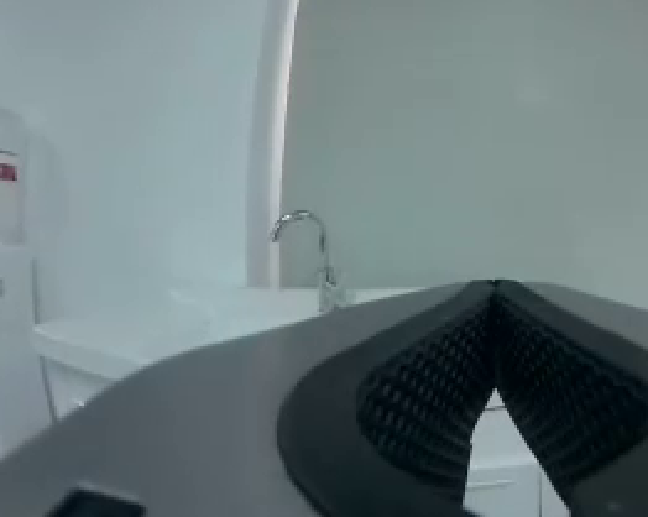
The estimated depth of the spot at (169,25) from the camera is 119.5 cm.
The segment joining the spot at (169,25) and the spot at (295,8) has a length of 44.7 cm.
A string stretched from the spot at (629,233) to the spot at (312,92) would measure 115.6 cm.
